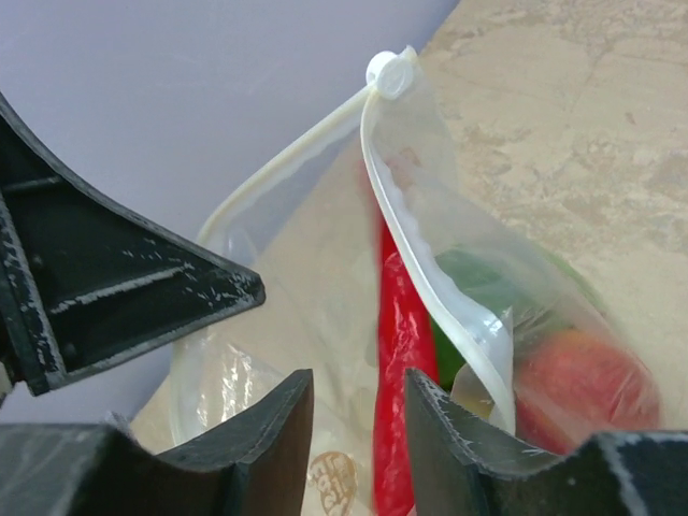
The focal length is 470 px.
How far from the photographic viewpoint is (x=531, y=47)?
491 mm

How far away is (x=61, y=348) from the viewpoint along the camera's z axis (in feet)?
0.489

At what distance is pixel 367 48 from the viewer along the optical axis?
0.563 m

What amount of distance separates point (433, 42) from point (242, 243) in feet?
1.606

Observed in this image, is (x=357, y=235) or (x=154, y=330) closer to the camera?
(x=154, y=330)

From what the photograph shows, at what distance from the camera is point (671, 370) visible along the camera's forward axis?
11.22 inches

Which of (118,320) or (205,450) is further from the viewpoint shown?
(118,320)

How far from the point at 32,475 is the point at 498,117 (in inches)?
19.50

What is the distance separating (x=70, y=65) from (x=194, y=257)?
316 millimetres

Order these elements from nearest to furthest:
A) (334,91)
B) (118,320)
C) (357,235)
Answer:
(118,320)
(357,235)
(334,91)

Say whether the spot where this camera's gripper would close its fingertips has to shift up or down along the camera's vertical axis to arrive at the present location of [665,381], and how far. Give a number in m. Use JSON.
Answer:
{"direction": "down", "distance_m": 0.040}

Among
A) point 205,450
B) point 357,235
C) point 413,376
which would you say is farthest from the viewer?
point 357,235

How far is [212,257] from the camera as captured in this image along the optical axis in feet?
0.608

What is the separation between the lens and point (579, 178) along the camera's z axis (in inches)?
15.17

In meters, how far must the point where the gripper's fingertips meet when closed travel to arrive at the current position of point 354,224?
0.073

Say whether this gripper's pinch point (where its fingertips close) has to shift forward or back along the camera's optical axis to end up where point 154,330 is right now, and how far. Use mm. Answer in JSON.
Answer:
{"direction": "forward", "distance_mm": 24}

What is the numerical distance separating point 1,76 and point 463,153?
40.1cm

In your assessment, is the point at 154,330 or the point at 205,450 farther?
the point at 154,330

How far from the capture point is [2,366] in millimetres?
127

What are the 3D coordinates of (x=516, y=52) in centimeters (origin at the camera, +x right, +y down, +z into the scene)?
(18.8, -22.4, 50.0)

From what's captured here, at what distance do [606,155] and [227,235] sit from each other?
33.6 cm

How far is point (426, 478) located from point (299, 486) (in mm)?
35

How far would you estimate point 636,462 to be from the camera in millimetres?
31

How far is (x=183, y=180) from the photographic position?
48.9 cm

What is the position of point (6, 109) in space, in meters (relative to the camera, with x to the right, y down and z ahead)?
(-0.100, -0.044, 0.142)

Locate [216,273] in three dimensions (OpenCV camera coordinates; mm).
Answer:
(-50, 6, 186)

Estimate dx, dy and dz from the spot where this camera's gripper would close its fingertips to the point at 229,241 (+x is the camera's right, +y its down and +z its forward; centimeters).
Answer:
(-5.2, -4.5, 5.5)
